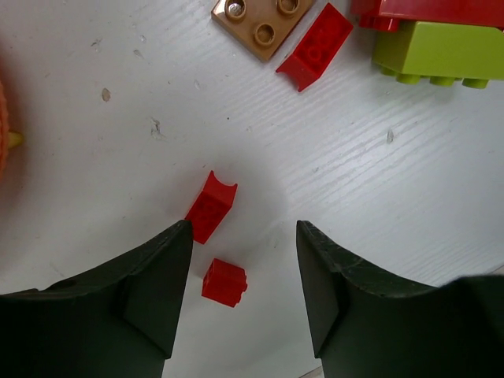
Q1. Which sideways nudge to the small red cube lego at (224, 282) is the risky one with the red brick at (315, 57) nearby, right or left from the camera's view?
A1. Right

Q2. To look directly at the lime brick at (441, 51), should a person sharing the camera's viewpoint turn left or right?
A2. Right

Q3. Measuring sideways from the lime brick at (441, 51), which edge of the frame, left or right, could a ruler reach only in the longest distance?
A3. Left

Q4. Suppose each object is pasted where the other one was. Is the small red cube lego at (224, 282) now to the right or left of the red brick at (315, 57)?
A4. Right

